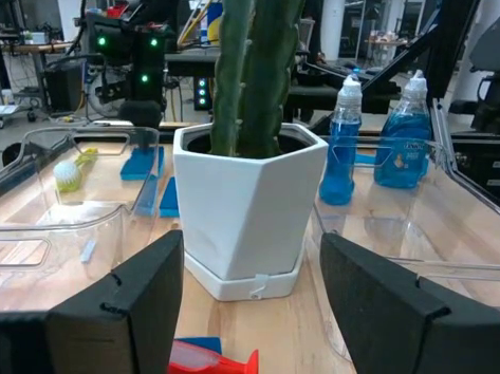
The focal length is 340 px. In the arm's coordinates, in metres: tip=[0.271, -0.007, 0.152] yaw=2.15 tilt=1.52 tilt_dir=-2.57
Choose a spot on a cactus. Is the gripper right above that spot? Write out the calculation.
Cactus: at (258, 45)
Going straight down, the gripper lands: below the image
Offset right in the image ≈ 0.013 m
Offset up in the image ≈ 0.174 m
Image right, in the arm's axes = (cos(yaw), sin(yaw)) = (cos(2.15), sin(2.15)) = (-0.547, 0.837)
Image up, in the arm's axes = (-sin(yaw), cos(yaw)) = (-0.837, -0.547)
Move = offset right × image right + offset up × image up = 0.013 × (-0.547, 0.837) + 0.174 × (-0.837, -0.547) = (-0.153, -0.084) m
Target = tip + move = (0.271, -0.007) + (-0.153, -0.084) = (0.118, -0.091) m
Distance to move = √((-0.153)² + (-0.084)²) = 0.175 m
Lined up (within 0.02 m)? 0.175 ≥ 0.02, so no
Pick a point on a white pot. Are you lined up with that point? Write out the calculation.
White pot: at (244, 195)
Going straight down, the gripper lands: below the image
Offset right in the image ≈ 0.007 m
Offset up in the image ≈ 0.155 m
Image right, in the arm's axes = (cos(yaw), sin(yaw)) = (cos(2.15), sin(2.15)) = (-0.547, 0.837)
Image up, in the arm's axes = (-sin(yaw), cos(yaw)) = (-0.837, -0.547)
Move = offset right × image right + offset up × image up = 0.007 × (-0.547, 0.837) + 0.155 × (-0.837, -0.547) = (-0.134, -0.079) m
Target = tip + move = (0.271, -0.007) + (-0.134, -0.079) = (0.137, -0.086) m
Distance to move = √((-0.134)² + (-0.079)²) = 0.156 m
Lined up (within 0.02 m)? 0.156 ≥ 0.02, so no
